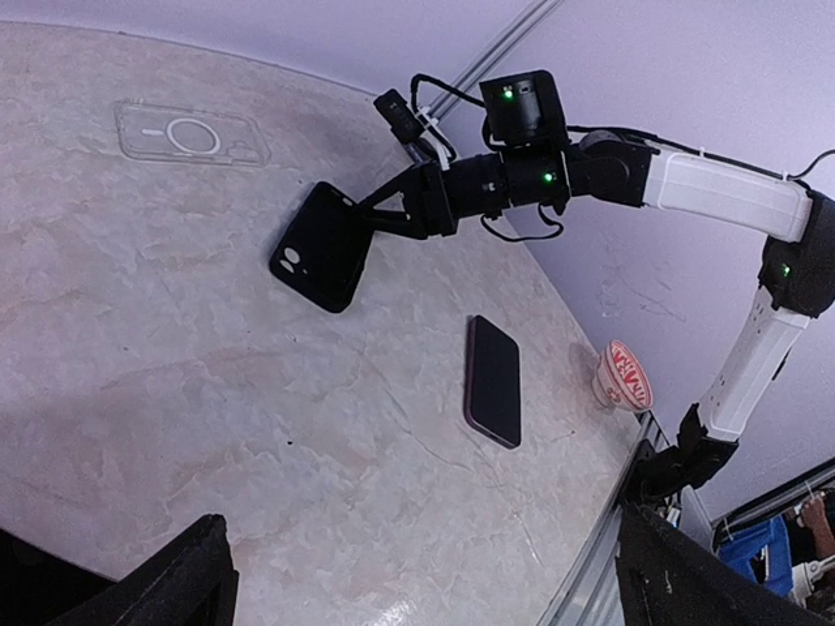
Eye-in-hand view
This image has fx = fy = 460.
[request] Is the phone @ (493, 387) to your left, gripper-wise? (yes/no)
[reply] no
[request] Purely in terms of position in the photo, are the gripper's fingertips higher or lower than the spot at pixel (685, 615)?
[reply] higher
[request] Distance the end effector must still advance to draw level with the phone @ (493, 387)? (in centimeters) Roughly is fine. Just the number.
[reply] 31
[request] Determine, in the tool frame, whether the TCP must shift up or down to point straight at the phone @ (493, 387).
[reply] down
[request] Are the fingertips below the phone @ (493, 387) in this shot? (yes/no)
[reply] yes
